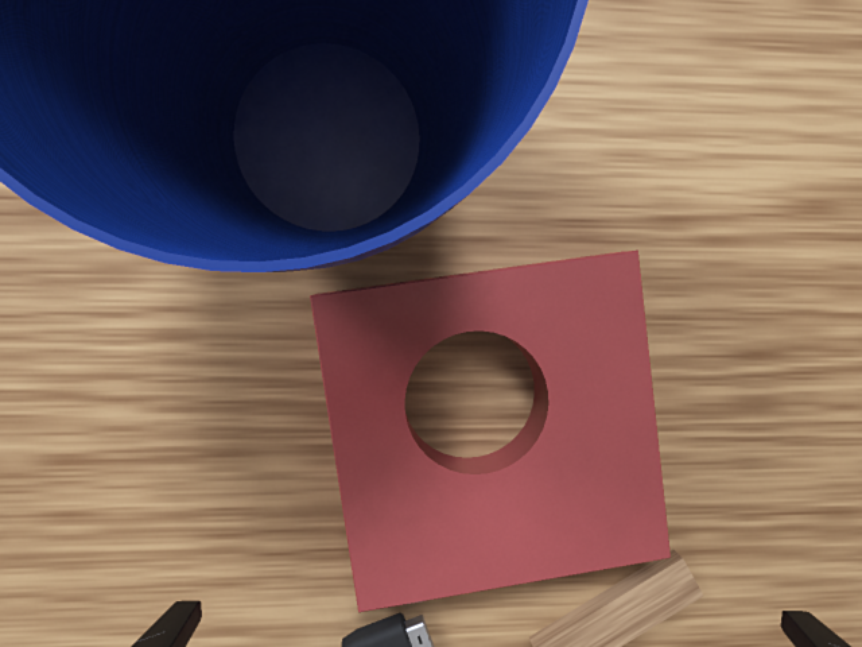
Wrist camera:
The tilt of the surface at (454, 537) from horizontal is 0 deg.
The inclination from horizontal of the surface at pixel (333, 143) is 0 deg.
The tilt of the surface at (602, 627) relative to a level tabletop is 0 deg.
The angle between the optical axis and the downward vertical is 7 deg.
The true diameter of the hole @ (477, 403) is 4.7 centimeters.
